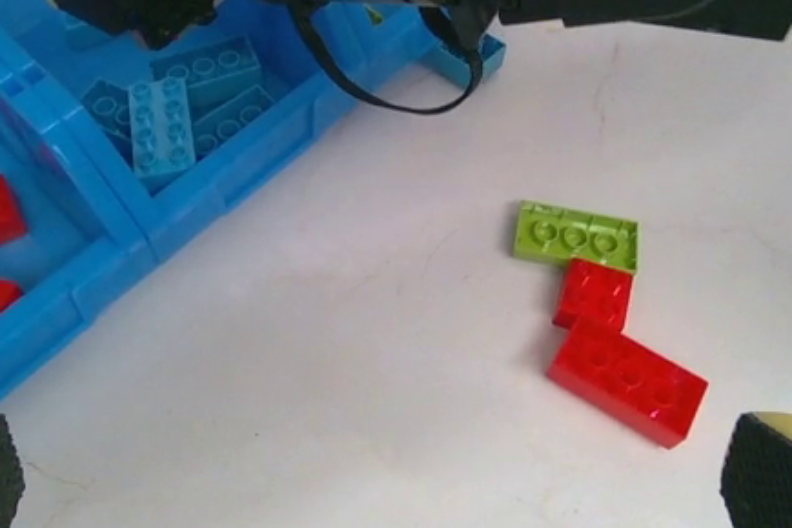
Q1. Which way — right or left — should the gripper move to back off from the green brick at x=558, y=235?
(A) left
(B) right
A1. A

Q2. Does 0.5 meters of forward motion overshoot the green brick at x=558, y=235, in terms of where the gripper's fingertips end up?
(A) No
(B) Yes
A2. B

